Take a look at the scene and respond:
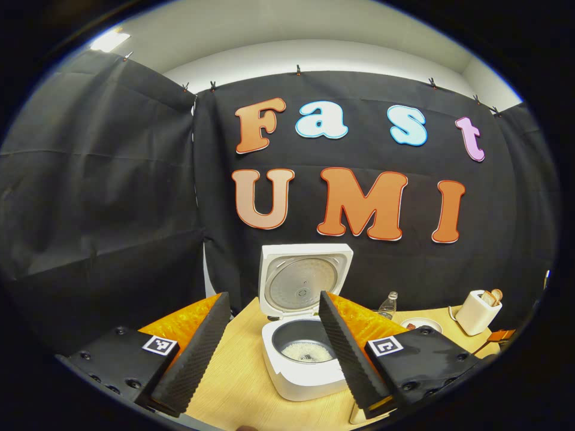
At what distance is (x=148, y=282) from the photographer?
0.607 metres

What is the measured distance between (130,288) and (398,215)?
44.70 inches

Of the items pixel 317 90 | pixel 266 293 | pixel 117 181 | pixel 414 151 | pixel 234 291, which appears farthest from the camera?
pixel 234 291

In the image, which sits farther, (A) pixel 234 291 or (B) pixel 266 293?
(A) pixel 234 291

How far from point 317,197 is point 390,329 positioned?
2.393 ft

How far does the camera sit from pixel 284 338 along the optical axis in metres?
0.440

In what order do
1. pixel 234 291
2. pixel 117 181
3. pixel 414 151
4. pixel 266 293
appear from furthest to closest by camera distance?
pixel 234 291, pixel 414 151, pixel 117 181, pixel 266 293

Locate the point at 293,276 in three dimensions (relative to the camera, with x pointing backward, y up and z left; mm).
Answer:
(-445, -170, -16)

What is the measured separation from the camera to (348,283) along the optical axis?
0.775m

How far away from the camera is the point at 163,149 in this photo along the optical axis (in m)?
0.746

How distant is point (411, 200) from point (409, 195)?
0.025 metres

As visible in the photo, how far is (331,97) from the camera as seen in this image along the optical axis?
725mm

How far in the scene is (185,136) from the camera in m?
0.899

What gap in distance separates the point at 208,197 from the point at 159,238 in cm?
38.5

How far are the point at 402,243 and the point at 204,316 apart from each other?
0.810 metres

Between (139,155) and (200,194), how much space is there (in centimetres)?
44.0

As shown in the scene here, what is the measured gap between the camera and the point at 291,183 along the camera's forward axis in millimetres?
818

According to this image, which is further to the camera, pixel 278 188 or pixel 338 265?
pixel 278 188

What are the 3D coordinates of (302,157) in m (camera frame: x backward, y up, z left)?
(-0.793, 0.284, -0.069)

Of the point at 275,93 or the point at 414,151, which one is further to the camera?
the point at 275,93

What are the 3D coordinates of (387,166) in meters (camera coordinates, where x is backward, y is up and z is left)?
(-0.693, 0.230, -0.416)

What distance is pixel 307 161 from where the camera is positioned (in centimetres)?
78.7

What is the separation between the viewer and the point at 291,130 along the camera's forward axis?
79.8cm
